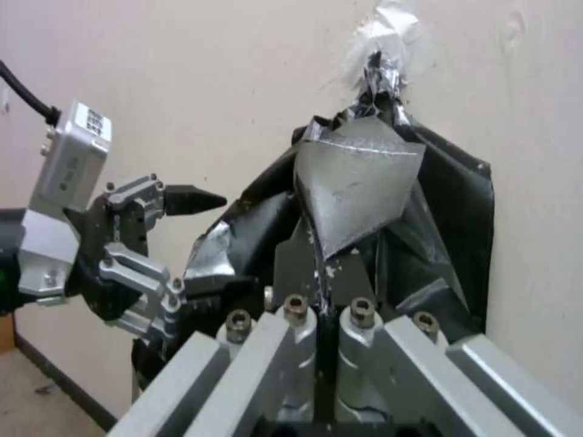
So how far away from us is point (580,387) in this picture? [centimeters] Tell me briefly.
33.2 cm.
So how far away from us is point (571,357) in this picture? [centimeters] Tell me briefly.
33.2 cm.
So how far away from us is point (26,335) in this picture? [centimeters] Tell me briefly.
122.6 cm.
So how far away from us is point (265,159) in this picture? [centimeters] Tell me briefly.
51.4 cm.
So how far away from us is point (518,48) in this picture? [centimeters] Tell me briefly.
31.1 cm.
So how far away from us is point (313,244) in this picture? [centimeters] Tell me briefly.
12.5 cm.
